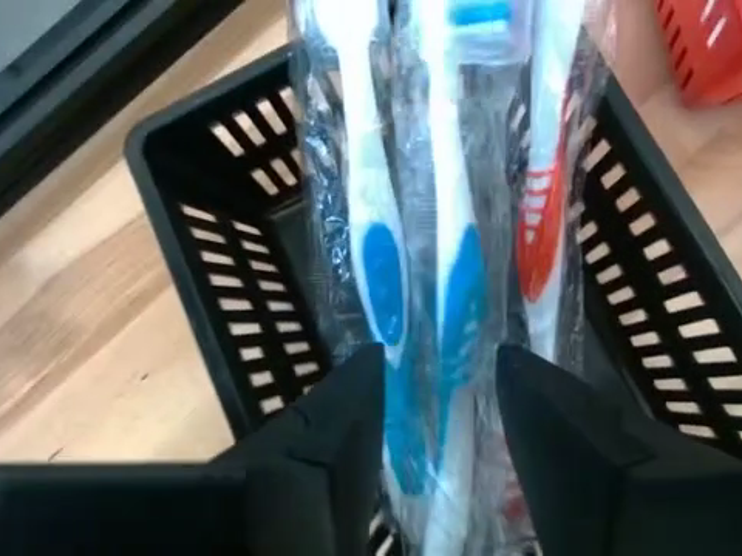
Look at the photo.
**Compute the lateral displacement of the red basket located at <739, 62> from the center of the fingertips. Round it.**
Right: 8 cm

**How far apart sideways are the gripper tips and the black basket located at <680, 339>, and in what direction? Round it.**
Right: 6 cm

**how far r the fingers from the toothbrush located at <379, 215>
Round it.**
4 cm

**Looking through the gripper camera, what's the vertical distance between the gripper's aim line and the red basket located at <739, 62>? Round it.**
Up: 6 cm

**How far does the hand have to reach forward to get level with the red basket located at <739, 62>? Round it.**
4 cm

